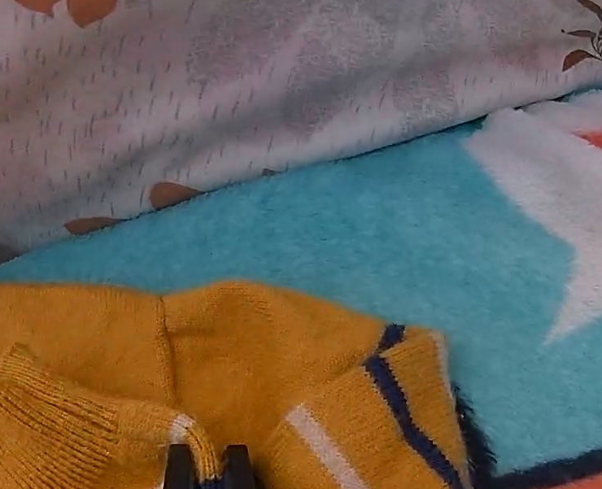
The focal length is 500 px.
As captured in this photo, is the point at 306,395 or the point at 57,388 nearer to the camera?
the point at 306,395

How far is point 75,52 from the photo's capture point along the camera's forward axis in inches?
5.30

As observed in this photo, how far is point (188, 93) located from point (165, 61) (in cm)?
1.5

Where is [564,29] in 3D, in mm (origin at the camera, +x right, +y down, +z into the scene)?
(113, -93, 175)

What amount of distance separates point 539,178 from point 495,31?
2.22 inches

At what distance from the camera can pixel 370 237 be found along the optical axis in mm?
171

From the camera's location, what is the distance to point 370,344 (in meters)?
0.13

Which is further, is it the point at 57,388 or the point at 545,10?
the point at 545,10

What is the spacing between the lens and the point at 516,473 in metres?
0.12

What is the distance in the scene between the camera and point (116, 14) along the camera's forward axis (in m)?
0.13

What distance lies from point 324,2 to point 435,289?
0.314 feet

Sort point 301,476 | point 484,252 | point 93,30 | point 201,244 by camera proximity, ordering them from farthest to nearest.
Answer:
1. point 201,244
2. point 484,252
3. point 93,30
4. point 301,476

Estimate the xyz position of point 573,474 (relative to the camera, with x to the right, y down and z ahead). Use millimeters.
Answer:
(77, 56, 110)

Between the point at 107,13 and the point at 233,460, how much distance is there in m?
0.13

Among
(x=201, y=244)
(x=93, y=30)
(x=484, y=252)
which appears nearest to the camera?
(x=93, y=30)

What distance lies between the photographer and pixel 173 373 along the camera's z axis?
13.7 cm

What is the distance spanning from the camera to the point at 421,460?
102 millimetres

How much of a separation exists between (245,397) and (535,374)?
84 mm

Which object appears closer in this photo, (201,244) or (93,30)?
(93,30)

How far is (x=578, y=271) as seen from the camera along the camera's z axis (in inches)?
5.74

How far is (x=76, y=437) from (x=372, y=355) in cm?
8.6

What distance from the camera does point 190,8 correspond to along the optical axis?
135 mm

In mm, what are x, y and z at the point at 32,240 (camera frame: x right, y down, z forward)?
(-126, -5, 214)
